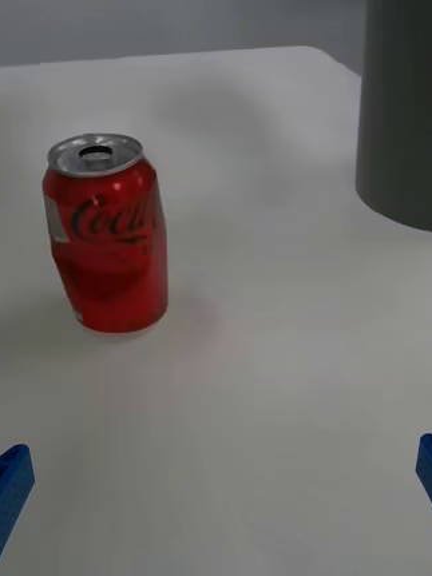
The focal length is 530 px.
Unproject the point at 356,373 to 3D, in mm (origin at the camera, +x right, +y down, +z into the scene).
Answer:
(89, 55, 332)

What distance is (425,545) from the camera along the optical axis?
0.243 m

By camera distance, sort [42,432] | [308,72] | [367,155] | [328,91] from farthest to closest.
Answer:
[308,72] > [328,91] > [367,155] > [42,432]

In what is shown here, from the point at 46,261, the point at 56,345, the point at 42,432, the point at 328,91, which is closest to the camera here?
the point at 42,432

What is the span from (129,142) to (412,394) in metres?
0.231

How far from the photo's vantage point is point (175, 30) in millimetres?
1645

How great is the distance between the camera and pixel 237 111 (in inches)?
28.09

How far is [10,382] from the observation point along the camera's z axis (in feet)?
1.046

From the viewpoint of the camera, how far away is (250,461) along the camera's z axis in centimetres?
27.9

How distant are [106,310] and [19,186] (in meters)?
0.257

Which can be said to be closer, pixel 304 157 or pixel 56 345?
pixel 56 345

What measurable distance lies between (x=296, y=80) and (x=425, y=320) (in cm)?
56.4

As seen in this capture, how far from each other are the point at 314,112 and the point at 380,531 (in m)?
0.577

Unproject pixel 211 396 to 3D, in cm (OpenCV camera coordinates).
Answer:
(-0.2, 6.5, 31.5)

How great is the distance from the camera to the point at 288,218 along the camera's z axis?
0.485 metres

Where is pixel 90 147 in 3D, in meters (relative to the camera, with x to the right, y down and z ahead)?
(-0.075, -0.083, 0.316)

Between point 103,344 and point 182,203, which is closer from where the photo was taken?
point 103,344

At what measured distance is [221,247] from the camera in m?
0.445

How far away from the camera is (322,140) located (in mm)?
629

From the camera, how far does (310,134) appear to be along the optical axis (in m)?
0.645

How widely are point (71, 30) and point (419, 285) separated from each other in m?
1.543

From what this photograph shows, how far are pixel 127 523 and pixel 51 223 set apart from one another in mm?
170

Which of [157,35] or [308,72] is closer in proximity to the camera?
[308,72]
